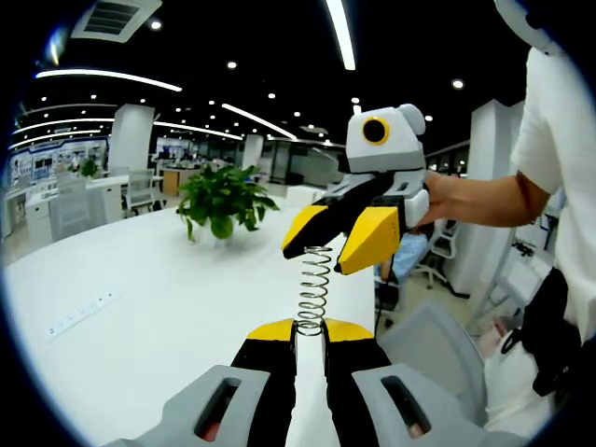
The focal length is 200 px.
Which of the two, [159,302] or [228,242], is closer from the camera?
[159,302]

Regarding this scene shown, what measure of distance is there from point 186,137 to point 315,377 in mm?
7113

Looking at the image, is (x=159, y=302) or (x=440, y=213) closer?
(x=440, y=213)

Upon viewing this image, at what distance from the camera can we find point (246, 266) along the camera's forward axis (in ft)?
2.003

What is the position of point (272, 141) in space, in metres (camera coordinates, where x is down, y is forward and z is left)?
(-2.452, 5.523, 0.765)

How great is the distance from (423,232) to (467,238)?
1.642 metres

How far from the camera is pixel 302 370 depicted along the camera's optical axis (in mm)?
282

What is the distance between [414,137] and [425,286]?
2517mm

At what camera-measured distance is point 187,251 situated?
0.619 metres

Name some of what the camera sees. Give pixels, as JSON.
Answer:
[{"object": "spring", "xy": [314, 285]}]

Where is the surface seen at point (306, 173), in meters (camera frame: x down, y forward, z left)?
(-1.456, 5.580, -0.237)

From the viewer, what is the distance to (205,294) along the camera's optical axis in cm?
43.6

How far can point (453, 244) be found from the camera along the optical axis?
1.827 meters

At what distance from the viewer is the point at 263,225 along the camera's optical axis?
40.64 inches

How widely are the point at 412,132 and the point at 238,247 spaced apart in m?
0.694

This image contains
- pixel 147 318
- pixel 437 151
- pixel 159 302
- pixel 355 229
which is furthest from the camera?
pixel 437 151

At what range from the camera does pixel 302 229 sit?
0.122m

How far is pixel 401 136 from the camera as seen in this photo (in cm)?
15.0
